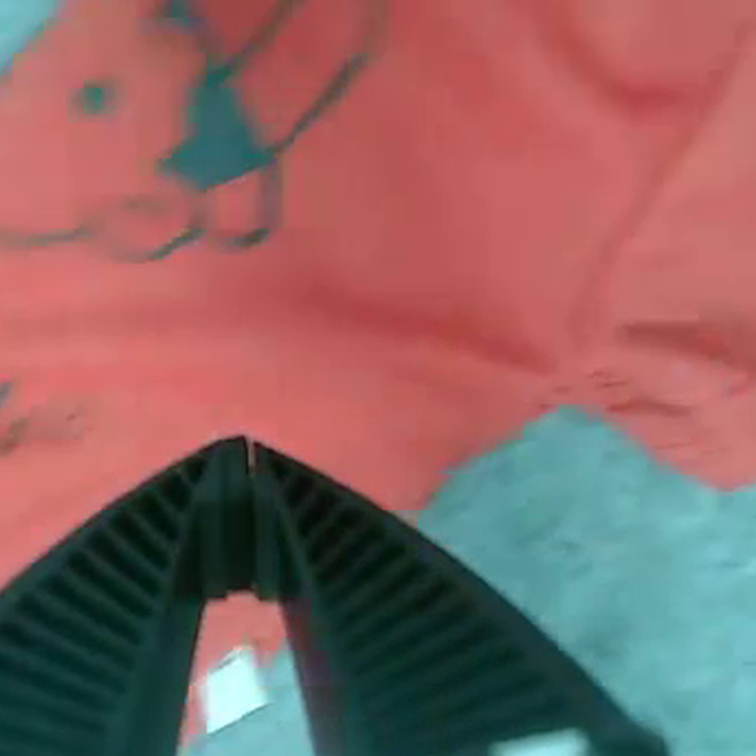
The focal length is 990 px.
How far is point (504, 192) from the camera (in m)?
0.224
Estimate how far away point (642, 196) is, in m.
0.222
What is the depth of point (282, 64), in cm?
22.8
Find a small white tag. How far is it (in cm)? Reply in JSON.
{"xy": [231, 688], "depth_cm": 24.9}
